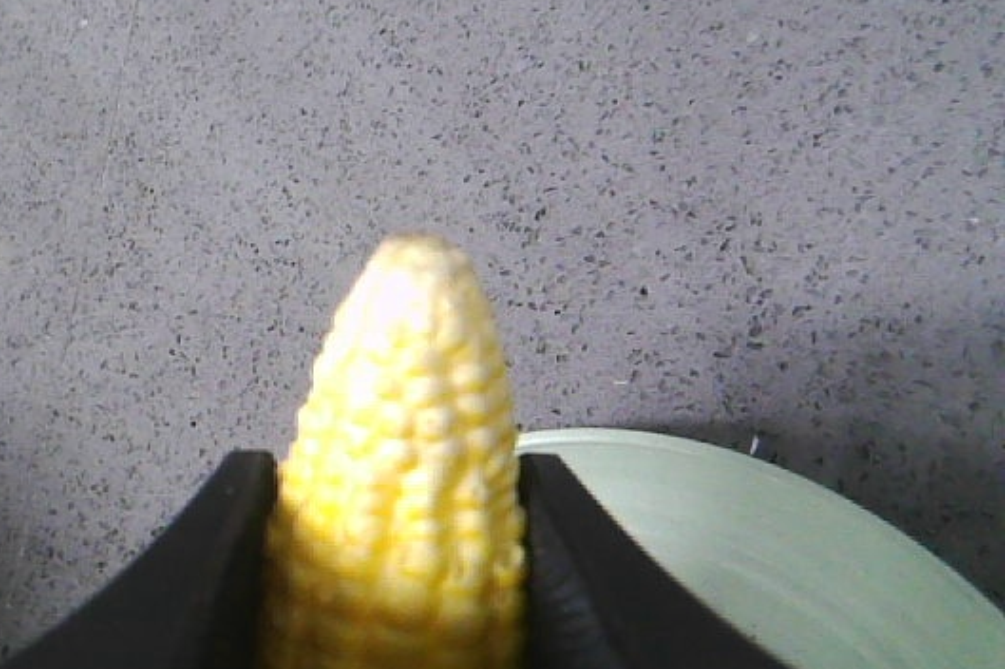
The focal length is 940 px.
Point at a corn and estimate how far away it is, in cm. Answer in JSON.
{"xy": [390, 631], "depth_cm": 8.8}
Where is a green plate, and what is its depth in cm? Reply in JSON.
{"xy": [821, 582], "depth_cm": 18.5}
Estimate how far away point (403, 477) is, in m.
0.090
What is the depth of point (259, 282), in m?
0.303
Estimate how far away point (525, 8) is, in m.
0.310
